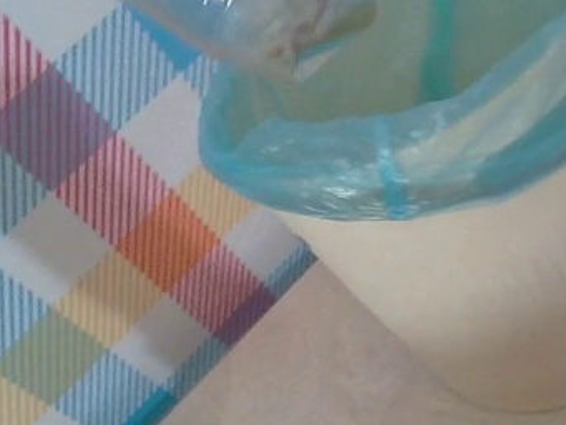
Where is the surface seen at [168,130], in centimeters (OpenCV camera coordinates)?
(-11.7, -8.5, 69.4)

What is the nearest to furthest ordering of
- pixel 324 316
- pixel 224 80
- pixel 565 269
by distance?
pixel 565 269, pixel 224 80, pixel 324 316

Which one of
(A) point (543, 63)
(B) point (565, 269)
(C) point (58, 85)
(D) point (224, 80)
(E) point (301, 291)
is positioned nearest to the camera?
(A) point (543, 63)

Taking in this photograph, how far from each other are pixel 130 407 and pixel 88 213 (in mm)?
251

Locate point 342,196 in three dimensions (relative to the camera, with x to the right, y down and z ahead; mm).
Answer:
(29, -7, 316)

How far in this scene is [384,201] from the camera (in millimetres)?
310

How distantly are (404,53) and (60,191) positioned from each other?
359mm

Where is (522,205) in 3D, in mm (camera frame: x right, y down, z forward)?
(120, -4, 318)

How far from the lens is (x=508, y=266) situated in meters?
0.35

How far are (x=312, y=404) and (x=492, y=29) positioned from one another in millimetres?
374

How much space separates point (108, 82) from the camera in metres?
0.65

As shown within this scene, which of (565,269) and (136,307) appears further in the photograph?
(136,307)

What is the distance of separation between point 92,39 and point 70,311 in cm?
28.1

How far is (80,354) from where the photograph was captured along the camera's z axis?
2.387 feet

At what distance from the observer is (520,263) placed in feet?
1.14

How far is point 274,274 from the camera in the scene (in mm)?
820

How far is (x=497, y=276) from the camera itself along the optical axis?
354mm

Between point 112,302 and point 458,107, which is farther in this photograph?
point 112,302

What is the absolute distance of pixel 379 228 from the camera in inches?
12.95

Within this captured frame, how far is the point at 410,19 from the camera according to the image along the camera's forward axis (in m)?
0.51

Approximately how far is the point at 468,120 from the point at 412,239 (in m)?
0.07

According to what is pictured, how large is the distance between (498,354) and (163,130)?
1.382 ft

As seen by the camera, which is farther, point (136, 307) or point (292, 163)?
point (136, 307)
